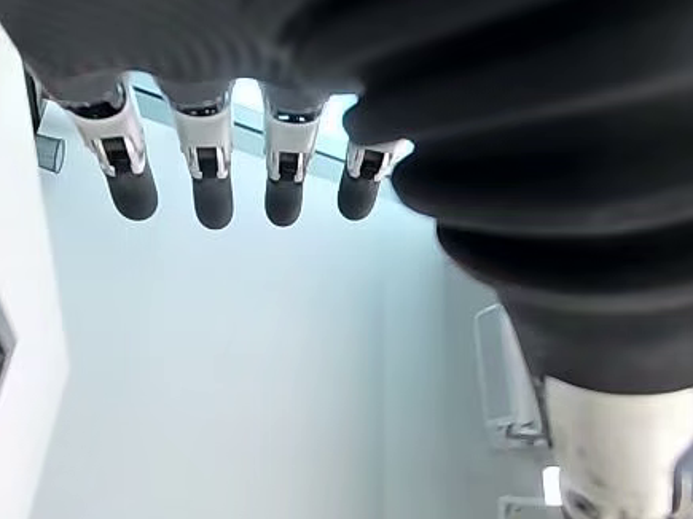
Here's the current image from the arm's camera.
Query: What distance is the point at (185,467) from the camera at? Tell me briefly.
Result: Approximately 1.275 m.
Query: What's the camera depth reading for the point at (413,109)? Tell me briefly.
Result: 0.067 m from the camera.
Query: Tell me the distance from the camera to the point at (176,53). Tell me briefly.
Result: Approximately 0.083 m.
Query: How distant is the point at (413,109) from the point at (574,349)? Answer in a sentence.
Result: I'd say 0.048 m.
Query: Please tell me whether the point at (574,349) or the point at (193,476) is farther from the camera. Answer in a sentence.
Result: The point at (193,476) is deeper.
